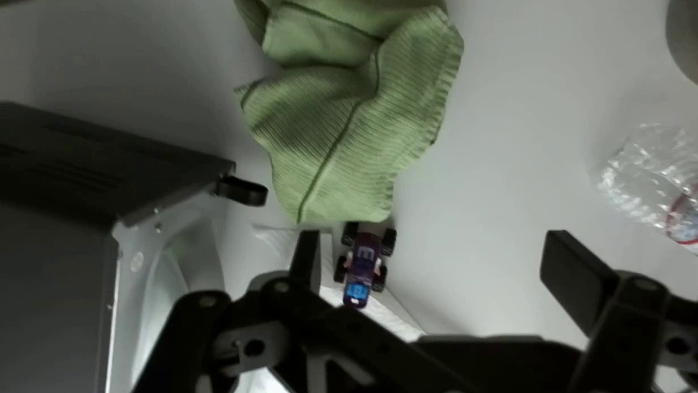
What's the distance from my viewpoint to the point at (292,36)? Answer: 32.8 centimeters
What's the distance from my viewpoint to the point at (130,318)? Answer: 27.3 centimeters
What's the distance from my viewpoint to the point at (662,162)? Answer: 36.0 centimeters
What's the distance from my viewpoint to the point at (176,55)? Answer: 40.3 centimeters
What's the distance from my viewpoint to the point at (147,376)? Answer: 8.4 centimeters
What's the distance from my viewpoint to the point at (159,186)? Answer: 29.3 centimeters
